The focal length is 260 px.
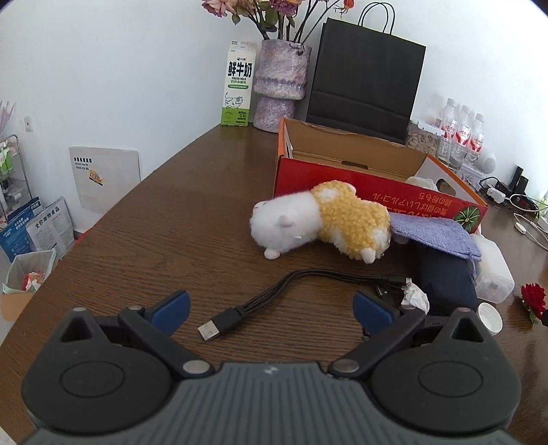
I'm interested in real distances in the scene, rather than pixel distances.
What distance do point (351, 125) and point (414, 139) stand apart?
17.4 cm

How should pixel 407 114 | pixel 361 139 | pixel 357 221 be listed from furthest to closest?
pixel 407 114, pixel 361 139, pixel 357 221

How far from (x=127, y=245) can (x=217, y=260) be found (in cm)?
9.6

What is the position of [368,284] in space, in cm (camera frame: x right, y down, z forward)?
(9.1, 5.3, 22.7)

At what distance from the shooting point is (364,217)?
0.213 metres

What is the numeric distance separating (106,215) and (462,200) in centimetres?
46.1

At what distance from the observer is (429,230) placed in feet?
0.759

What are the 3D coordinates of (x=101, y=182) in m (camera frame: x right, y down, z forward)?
(-0.729, -0.199, 0.907)

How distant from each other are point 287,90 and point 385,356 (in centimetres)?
59.6

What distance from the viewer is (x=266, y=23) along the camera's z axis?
1.461 feet

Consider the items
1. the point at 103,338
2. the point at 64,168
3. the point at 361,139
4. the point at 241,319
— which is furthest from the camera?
the point at 64,168

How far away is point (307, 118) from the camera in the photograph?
577mm

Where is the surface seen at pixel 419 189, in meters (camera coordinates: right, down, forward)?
(0.180, -0.049, 0.274)

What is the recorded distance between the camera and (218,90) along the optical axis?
0.662 metres

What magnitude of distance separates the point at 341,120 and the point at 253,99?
0.233m

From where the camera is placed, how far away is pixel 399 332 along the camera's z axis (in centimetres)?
7.3

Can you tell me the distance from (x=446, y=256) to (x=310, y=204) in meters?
0.161

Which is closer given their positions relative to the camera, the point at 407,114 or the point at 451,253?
the point at 451,253

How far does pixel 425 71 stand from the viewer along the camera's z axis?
52.4 centimetres

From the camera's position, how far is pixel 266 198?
1.105 ft

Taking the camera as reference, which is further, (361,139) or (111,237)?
(361,139)

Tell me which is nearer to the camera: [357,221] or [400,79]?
[357,221]

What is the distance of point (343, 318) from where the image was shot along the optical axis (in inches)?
7.74
